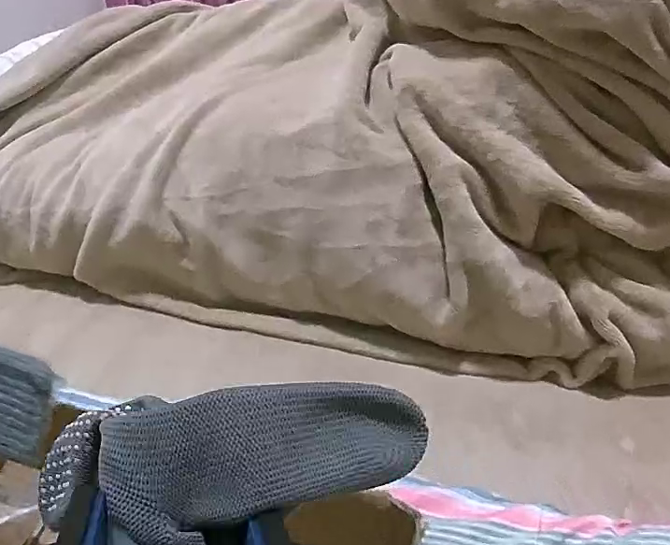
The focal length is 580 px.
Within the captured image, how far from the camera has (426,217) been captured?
42.7 cm

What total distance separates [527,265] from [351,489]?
0.335 m

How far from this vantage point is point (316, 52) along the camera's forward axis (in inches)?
23.86

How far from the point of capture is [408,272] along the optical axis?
42.4cm

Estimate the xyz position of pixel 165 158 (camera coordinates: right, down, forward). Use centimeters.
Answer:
(-13.7, -9.8, 46.1)

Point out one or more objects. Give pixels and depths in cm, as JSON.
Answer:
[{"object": "dotted grey sock", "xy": [255, 459], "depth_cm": 11.0}]

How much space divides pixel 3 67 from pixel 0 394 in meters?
0.658

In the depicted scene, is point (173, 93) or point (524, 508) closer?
point (524, 508)

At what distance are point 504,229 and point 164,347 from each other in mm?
287

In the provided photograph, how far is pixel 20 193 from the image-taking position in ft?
1.616

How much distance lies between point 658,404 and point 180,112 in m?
0.483

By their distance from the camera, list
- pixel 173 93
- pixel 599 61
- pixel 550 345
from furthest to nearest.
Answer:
pixel 173 93
pixel 550 345
pixel 599 61

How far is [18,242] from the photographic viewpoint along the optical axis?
1.651 feet

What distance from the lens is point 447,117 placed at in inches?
16.65

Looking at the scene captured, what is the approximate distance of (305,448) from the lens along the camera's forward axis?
0.115 metres

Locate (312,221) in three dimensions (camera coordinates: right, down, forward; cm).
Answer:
(-1.6, -3.9, 43.6)

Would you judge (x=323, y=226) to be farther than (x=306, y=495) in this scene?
Yes

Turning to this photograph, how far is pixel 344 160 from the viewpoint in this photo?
0.436 meters
